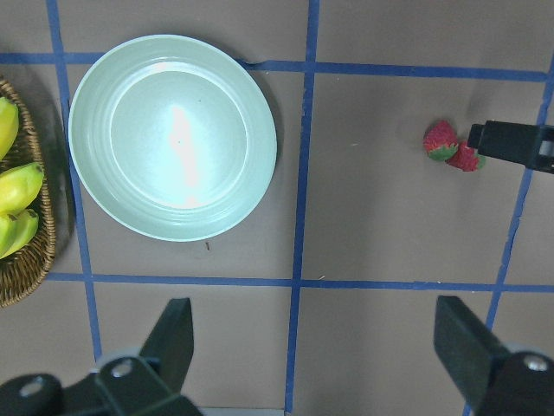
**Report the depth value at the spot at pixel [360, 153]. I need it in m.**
0.418 meters

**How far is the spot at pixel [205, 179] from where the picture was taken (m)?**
0.416 meters

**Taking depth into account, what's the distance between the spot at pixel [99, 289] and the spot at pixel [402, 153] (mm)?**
371 millimeters

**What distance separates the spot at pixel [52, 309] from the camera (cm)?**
47.7 centimeters

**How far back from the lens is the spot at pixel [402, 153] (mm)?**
419 millimeters

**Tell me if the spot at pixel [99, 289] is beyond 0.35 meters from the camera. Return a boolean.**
True

